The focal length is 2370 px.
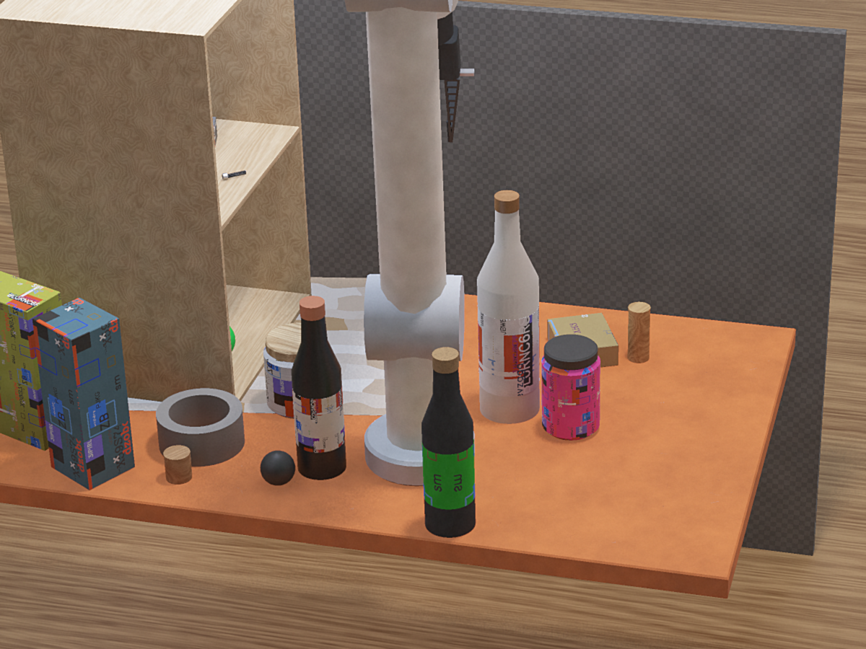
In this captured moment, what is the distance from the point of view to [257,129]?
3137 millimetres

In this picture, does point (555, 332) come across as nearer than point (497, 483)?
No

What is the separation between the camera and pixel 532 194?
3.57 m

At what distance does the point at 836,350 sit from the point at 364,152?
1137 mm

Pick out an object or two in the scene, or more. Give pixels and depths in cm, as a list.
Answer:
- bottle (448, 453): 269.9 cm
- cylinder (177, 464): 285.7 cm

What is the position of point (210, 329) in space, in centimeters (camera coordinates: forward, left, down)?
(296.3, 27.9, 0.6)

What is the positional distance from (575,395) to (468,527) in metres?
0.24

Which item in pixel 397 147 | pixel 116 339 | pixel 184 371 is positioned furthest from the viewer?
pixel 184 371

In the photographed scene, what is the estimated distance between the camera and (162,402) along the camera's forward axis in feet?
9.97

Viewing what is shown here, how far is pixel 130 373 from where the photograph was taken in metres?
3.03

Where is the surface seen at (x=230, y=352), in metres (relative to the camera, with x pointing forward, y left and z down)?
(2.975, 0.255, 0.036)

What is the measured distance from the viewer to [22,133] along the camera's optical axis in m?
2.90

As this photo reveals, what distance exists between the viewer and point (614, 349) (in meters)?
3.07

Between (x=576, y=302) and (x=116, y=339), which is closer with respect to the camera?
(x=116, y=339)

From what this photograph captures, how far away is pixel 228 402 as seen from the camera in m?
2.94

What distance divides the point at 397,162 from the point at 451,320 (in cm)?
21.5

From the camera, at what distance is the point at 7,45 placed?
2.84 metres

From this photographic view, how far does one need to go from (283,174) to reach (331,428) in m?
0.48
